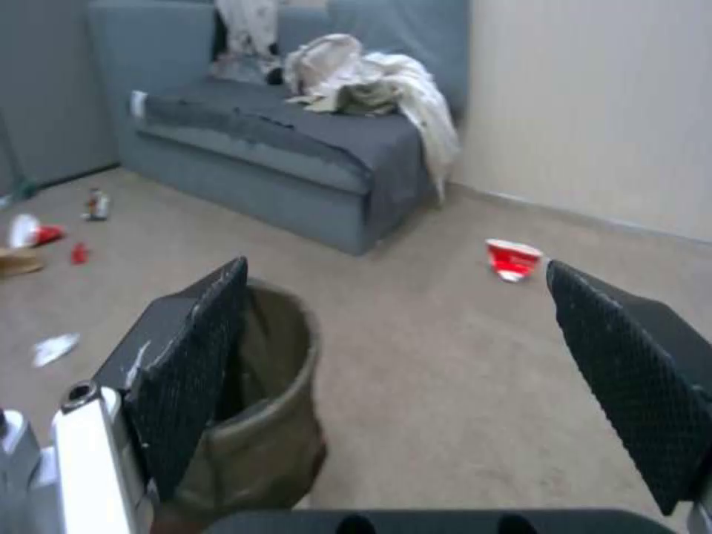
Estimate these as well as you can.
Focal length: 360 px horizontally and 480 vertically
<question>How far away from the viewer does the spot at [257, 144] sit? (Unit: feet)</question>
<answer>Roughly 4.1 feet</answer>
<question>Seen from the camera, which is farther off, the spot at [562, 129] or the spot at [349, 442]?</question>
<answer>The spot at [562, 129]</answer>
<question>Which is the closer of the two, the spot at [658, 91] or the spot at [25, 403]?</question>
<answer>The spot at [25, 403]</answer>
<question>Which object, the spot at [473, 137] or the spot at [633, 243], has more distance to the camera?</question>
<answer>The spot at [473, 137]</answer>
